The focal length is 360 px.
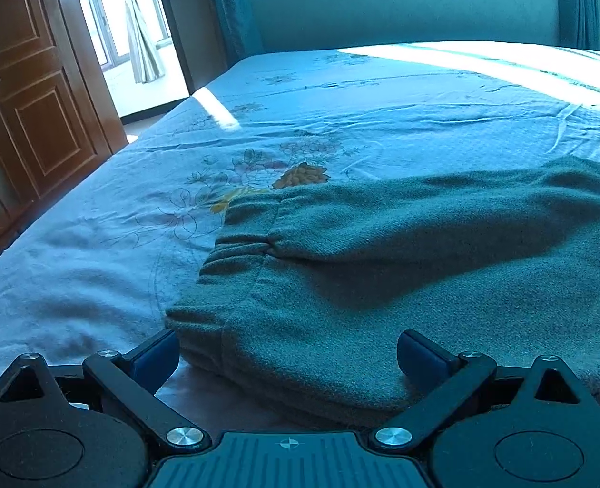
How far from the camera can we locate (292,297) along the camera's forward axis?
18.5 cm

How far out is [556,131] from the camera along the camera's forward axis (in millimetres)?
344

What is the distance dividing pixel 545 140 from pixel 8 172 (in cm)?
202.7

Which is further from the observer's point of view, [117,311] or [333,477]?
[117,311]

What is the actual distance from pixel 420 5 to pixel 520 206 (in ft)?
4.926

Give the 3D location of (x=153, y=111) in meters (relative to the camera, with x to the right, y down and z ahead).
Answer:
(-1.435, -1.316, 3.138)

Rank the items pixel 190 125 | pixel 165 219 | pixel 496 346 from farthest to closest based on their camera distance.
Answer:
pixel 190 125 > pixel 165 219 > pixel 496 346

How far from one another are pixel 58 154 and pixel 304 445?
2.131 m

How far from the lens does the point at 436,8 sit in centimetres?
123.5

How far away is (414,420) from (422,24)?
166.2 cm

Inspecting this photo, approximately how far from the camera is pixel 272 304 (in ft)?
0.589

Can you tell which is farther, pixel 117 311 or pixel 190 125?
pixel 190 125

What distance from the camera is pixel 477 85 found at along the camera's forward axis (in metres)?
0.515

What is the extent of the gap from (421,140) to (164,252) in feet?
0.985

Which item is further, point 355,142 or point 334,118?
point 334,118

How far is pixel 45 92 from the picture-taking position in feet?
4.805

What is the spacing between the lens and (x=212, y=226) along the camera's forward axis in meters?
0.324

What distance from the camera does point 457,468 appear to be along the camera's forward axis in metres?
0.049

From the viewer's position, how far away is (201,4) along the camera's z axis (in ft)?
4.412

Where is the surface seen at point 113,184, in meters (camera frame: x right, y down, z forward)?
(-0.264, -0.085, 0.451)

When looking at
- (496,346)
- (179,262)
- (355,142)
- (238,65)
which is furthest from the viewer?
(238,65)

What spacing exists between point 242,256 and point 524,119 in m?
0.405

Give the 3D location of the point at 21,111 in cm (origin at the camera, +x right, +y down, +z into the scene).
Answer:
(-144.6, -70.5, 134.4)
